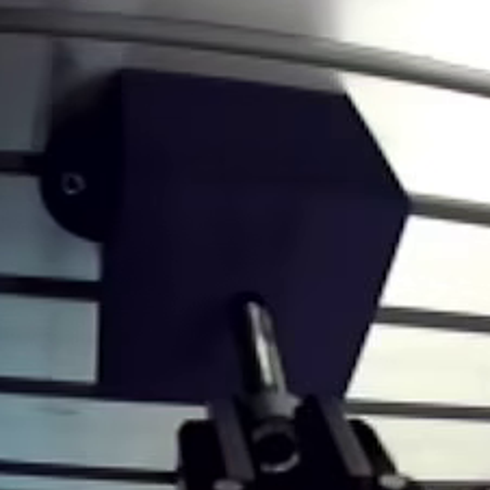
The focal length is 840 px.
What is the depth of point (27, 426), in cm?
34.8
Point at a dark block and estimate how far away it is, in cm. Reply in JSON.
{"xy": [243, 196], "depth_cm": 19.9}
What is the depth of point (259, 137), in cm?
21.5
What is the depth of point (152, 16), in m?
0.237
